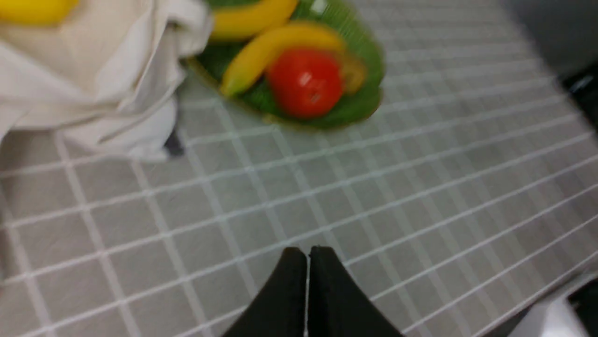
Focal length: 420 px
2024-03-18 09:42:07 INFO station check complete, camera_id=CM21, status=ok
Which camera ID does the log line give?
The log line gives the camera ID as CM21.
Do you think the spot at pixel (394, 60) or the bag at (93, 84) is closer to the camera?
bag at (93, 84)
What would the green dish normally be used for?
Holding or serving food
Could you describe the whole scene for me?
A grey tiled surface with pale grid lines fills most of the view. A green dish holding yellow, banana-like items and a round red item sits near the top, with crumpled off-white fabric to its left. A black gripper reaches in from the bottom, and the upper right is dark and out of focus.
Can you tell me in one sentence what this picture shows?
It shows a blurry view of a grey tiled surface with a green dish of yellow and red produce, some pale fabric, and a dark gripper at the bottom edge.
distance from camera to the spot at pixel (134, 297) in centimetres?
28.7
